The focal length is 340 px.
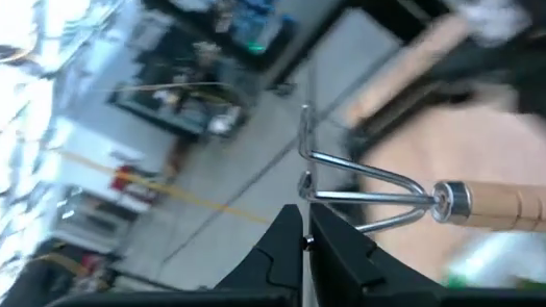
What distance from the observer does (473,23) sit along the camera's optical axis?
529 millimetres

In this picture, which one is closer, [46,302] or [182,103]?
[46,302]

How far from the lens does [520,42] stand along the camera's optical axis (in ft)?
0.672

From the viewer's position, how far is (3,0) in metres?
3.592

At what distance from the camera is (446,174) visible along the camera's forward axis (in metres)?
0.472

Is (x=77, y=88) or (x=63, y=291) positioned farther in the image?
(x=77, y=88)

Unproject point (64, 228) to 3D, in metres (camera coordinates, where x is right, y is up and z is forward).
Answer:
(-2.713, -0.974, 4.296)

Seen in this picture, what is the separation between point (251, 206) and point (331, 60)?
1.540m

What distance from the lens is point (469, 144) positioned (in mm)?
462

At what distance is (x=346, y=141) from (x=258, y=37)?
0.400m

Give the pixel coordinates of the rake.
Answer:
(432, 203)

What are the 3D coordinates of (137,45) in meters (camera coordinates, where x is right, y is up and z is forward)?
(-1.838, 1.463, 4.527)

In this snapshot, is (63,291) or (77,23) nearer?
(63,291)

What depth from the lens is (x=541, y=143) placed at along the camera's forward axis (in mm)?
382

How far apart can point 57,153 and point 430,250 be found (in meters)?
4.872

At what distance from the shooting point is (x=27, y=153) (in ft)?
12.991

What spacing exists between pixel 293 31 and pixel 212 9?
0.229 meters

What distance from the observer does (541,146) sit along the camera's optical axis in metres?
0.381
